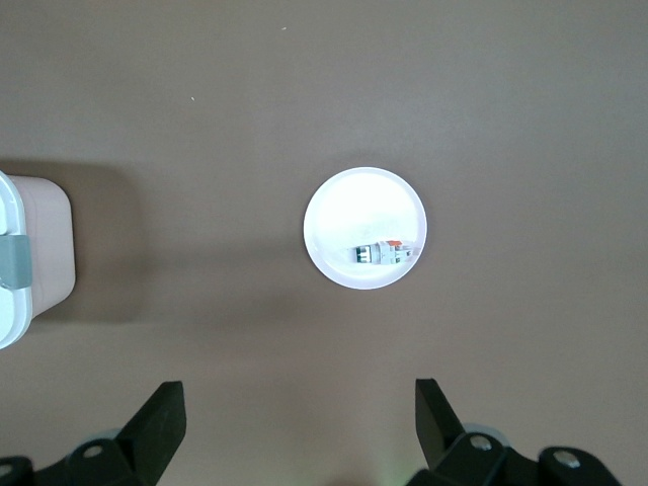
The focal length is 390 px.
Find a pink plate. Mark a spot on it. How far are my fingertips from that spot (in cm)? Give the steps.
Where the fingertips would meet: pixel (300, 387), depth ≈ 16.4 cm
Pink plate: pixel (354, 208), depth ≈ 59.6 cm
Ahead = object depth - fingertip depth = 59.6 - 16.4 = 43.2 cm
Right of the fingertips ≈ 5.4 cm
Down from the fingertips ≈ -11.5 cm
Total distance = sqrt(ahead^2 + right^2 + down^2) = sqrt(43.2^2 + 5.4^2 + (-11.5)^2) = 45.0 cm
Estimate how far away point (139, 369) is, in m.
0.646
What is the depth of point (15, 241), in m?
0.458
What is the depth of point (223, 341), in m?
0.637
